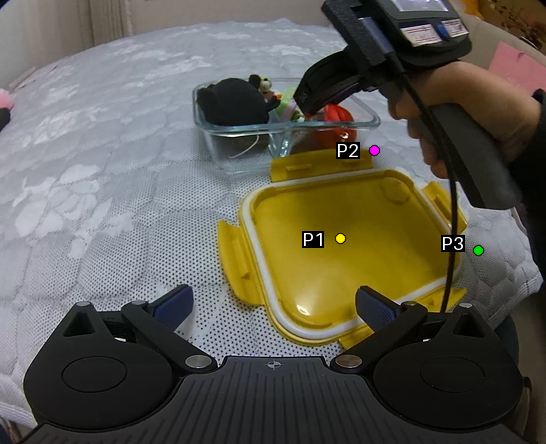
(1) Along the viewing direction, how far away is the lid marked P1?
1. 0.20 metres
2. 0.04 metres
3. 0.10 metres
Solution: 1
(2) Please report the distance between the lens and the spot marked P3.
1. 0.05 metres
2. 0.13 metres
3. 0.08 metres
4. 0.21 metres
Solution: 4
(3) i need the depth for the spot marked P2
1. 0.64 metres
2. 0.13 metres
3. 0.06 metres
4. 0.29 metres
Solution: 4
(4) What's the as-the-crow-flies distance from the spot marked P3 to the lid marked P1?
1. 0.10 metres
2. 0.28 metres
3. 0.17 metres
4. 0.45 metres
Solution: 3
